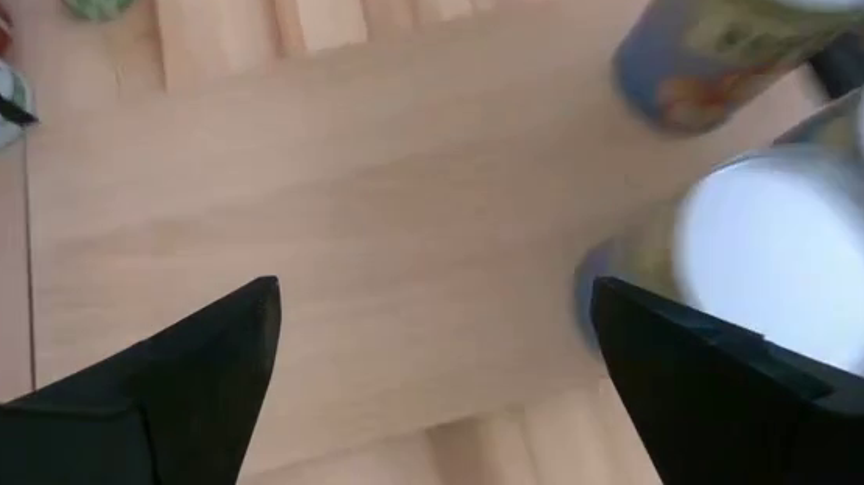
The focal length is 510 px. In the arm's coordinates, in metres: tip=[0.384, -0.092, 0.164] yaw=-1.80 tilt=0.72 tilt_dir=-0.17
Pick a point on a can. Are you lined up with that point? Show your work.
Can: pixel (790, 261)
Spot straight below the gripper: (432, 346)
Error right in the picture ≈ 0.098 m
Error up in the picture ≈ 0.014 m
Picture right, in the arm's axes = (cos(yaw), sin(yaw)) = (cos(-1.80), sin(-1.80)) = (-0.227, -0.974)
Picture up, in the arm's axes = (-sin(yaw), cos(yaw)) = (0.974, -0.227)
Move = error right × picture right + error up × picture up = 0.098 × (-0.227, -0.974) + 0.014 × (0.974, -0.227) = (-0.009, -0.099) m
Target = tip + move = (0.384, -0.092) + (-0.009, -0.099) = (0.375, -0.191) m
Length of the move = √((-0.009)² + (-0.099)²) = 0.099 m
Lined up (within 0.02 m)? 0.099 ≥ 0.02, so no
